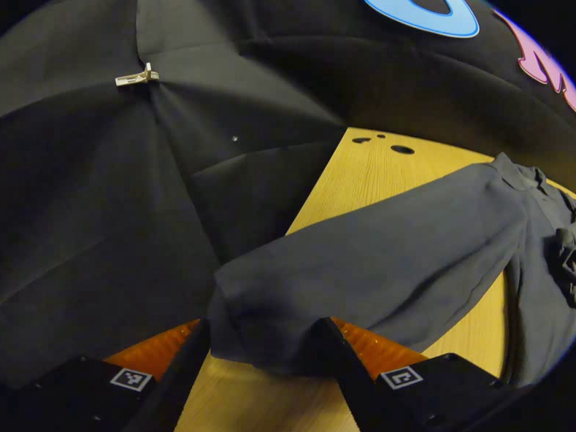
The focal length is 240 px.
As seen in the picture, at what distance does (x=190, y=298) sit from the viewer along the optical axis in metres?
0.524

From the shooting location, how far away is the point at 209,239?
23.08 inches

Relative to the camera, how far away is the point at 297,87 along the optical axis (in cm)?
49.3

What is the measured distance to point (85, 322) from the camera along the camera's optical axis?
11.29 inches

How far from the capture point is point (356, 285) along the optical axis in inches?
6.79

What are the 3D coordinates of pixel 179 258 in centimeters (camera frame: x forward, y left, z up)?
(49.8, 25.4, -11.4)

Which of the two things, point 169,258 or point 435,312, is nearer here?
point 435,312

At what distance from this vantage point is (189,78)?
1.320 feet

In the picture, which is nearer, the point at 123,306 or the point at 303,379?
the point at 303,379

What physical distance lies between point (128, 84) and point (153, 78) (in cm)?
5.9

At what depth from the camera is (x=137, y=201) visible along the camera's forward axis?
0.403 m

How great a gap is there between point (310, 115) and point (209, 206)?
36.9 centimetres

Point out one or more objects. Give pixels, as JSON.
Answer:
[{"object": "grey fabric sleeve", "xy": [381, 266]}]

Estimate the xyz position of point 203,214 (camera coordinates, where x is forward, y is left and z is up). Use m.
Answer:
(0.564, 0.214, 0.004)

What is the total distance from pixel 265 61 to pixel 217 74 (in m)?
0.119

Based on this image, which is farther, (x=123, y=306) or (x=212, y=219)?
(x=212, y=219)

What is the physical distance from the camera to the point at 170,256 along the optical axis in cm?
47.7

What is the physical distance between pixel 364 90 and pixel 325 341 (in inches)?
22.09
